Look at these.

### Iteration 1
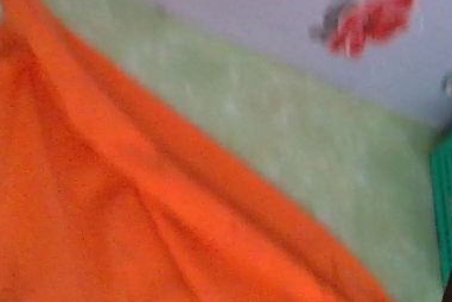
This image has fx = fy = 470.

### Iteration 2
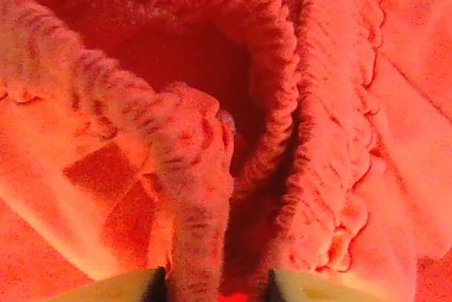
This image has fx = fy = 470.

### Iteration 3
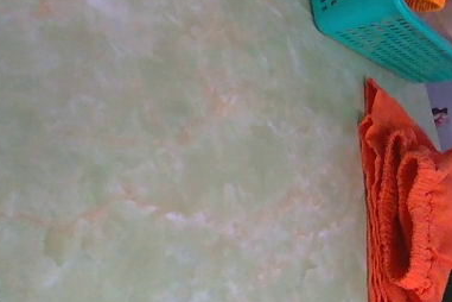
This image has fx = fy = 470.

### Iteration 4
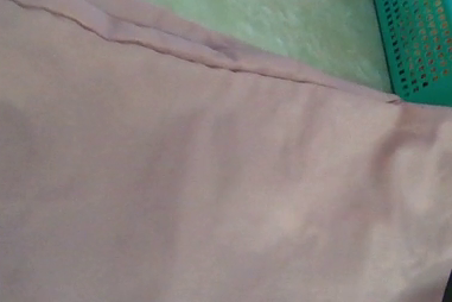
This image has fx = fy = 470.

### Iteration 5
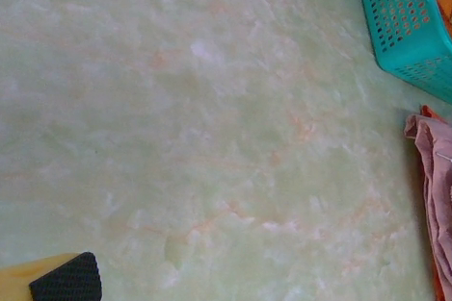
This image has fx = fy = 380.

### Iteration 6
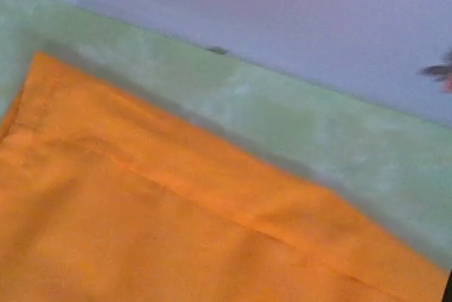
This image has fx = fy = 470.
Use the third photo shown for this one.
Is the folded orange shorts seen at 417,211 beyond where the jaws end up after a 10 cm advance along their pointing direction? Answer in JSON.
{"estimate": true}
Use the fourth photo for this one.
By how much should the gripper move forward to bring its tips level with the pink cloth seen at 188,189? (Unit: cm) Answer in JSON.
{"estimate_cm": 17.9}
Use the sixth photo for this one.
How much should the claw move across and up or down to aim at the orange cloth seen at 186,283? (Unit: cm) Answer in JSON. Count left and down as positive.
{"left_cm": 2.0, "down_cm": 18.0}
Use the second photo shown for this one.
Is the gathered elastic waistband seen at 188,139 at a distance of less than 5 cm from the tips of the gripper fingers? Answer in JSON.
{"estimate": true}
